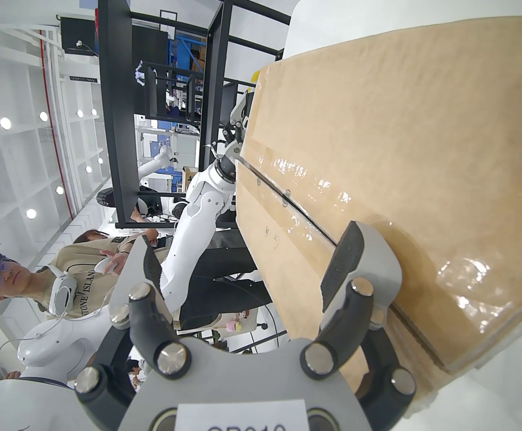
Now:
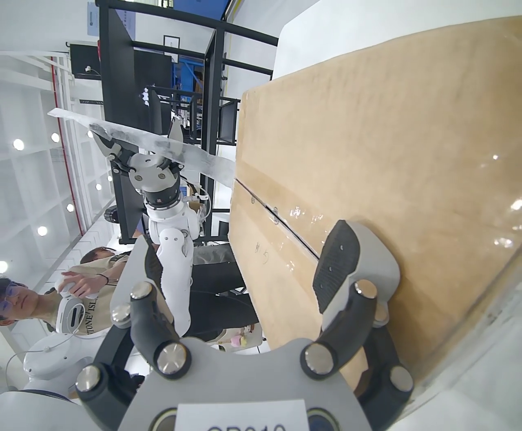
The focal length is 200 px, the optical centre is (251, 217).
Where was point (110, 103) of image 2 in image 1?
[107, 80]
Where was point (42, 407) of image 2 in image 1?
[42, 394]
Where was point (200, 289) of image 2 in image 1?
[199, 274]
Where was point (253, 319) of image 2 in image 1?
[251, 304]
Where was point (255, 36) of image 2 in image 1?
[267, 13]
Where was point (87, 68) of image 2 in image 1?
[78, 43]
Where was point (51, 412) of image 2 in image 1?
[51, 400]
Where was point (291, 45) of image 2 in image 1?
[306, 24]
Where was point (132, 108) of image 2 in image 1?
[128, 86]
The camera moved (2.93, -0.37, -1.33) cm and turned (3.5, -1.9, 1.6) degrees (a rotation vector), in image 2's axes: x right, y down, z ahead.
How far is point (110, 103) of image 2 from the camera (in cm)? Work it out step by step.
In image 1: (107, 80)
Lens distortion: too large to triangulate
Depth ≈ 59.2 cm
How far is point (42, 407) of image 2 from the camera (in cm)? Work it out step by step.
In image 1: (42, 394)
Lens distortion: too large to triangulate
Depth ≈ 30.1 cm
